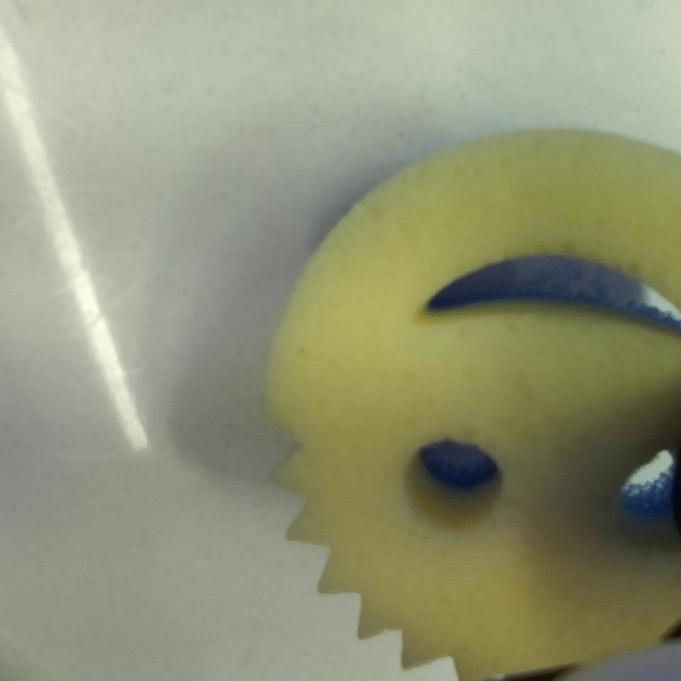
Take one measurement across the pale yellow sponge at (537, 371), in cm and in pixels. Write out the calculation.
Real size: about 9.6 cm
Opposite edges: (384, 629), (670, 151)
Size in pixels = sqrt((670 - 384)^2 + (629 - 151)^2) = 557 px
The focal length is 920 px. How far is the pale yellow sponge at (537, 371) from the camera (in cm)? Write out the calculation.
Depth = focal length * real size / size in pixels = 920 * 9.6 / 557 = 15.9 cm
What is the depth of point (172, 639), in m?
0.225
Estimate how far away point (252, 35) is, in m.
0.172
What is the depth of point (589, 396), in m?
0.149
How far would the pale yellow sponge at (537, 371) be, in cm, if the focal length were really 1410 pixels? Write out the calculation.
Depth = focal length * real size / size in pixels = 1410 * 9.6 / 557 = 24.3 cm
